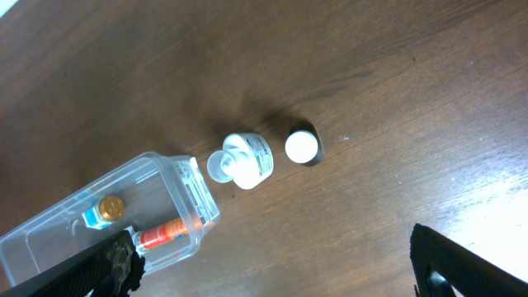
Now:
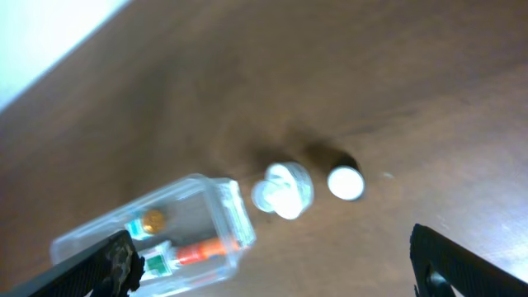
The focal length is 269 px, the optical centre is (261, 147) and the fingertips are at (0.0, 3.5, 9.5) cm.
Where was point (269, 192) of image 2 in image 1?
[226, 163]
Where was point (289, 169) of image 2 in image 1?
[244, 138]
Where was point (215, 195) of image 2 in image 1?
[173, 173]
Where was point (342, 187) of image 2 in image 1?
[299, 151]
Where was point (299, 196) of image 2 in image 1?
[258, 166]
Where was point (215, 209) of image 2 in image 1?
[174, 187]
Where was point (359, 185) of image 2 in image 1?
[314, 146]
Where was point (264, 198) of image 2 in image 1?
[221, 169]
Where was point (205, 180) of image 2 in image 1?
[161, 158]
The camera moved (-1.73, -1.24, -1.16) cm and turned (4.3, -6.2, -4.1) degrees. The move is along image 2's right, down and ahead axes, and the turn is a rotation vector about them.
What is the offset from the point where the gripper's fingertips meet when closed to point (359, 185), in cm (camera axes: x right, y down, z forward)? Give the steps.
Same point in image 1: (314, 146)
Lens distortion: small
With the camera's turn undone = (314, 146) rotated by (-4.3, 6.2, 4.1) degrees = (344, 171)
Disparity in x = 344 - 359 = -15 px
Pixels from centre = 344 - 261 = 83 px
Depth = (focal length * move right - pixels from centre * move ahead) / disparity = (269 * (-1.73) - 83 * (-1.16)) / (-15) = (-465.37 - (-96.28)) / (-15) = -369.09 / (-15) = 24.6 cm
Right of the camera = (x - centre x) * depth / focal length = (359 - 261) * 24.6 / 269 = 9.0 cm
Down from the camera = (y - centre y) * depth / focal length = (185 - 147) * 24.6 / 269 = 3.5 cm
From the fingertips = (right, down, depth) - fingertips = (9.0, 3.5, 24.6) - (0.0, 3.5, 9.5) = (9.0, 0.0, 15.1) cm
Is that point where the fingertips would close? no
